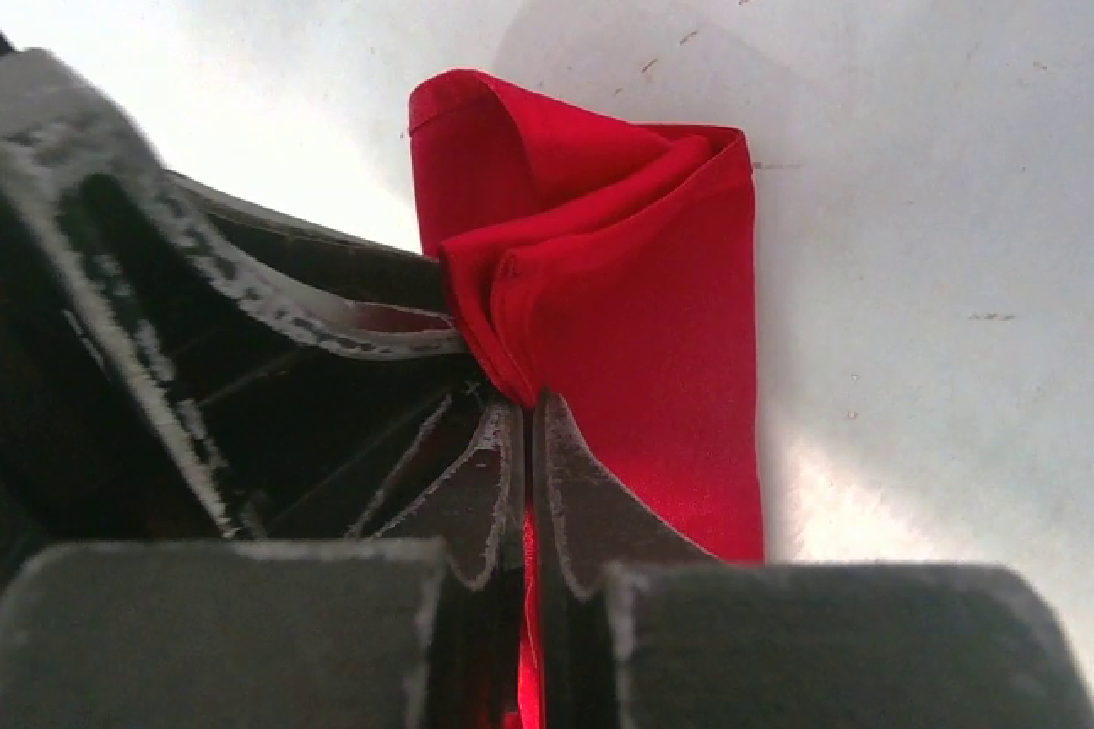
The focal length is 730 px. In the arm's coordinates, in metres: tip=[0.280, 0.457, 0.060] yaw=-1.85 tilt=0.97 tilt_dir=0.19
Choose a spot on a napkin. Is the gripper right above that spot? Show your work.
Napkin: at (635, 299)
Going straight down, the gripper lands at: (530, 406)
Offset right in the picture ≈ 0.016 m
Offset up in the picture ≈ 0.022 m
Picture right, in the arm's axes = (cos(yaw), sin(yaw)) = (cos(-1.85), sin(-1.85)) = (-0.276, -0.961)
Picture up, in the arm's axes = (-sin(yaw), cos(yaw)) = (0.961, -0.276)
Move = offset right × picture right + offset up × picture up = 0.016 × (-0.276, -0.961) + 0.022 × (0.961, -0.276) = (0.017, -0.021) m
Target = tip + move = (0.280, 0.457) + (0.017, -0.021) = (0.297, 0.436) m
Distance to move = √(0.017² + (-0.021)²) = 0.027 m
Lined up (within 0.02 m)? 0.027 ≥ 0.02, so no
